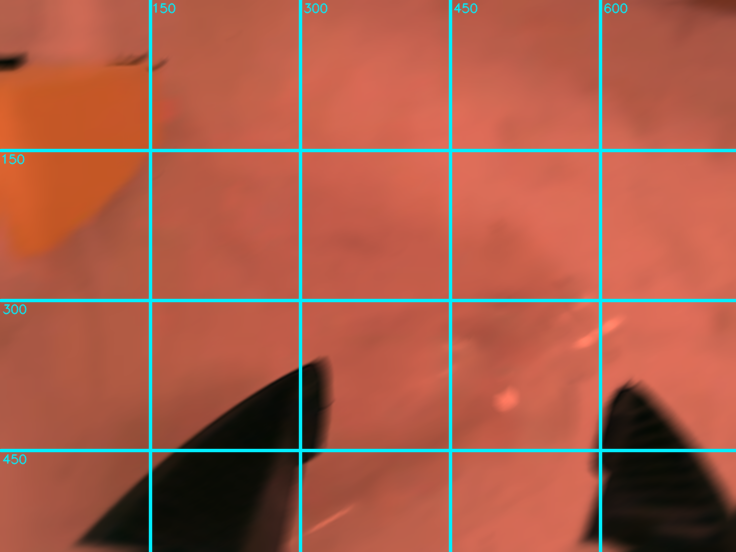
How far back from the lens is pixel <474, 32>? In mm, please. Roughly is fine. 146mm.
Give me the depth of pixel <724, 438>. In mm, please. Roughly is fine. 141mm.
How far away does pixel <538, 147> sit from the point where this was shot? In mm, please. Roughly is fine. 145mm.
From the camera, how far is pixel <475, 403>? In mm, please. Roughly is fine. 150mm.
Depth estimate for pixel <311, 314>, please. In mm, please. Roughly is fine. 155mm.
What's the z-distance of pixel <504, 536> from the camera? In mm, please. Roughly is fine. 151mm.
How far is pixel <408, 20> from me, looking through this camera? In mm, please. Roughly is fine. 148mm.
